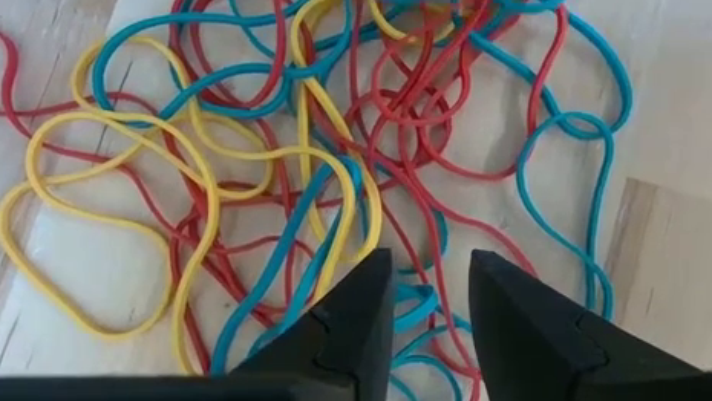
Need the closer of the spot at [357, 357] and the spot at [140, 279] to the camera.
spot at [357, 357]
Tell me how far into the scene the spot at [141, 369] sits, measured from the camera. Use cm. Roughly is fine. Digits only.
16
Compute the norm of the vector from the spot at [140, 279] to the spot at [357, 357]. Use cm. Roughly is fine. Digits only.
12
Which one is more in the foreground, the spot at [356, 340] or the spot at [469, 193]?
spot at [356, 340]
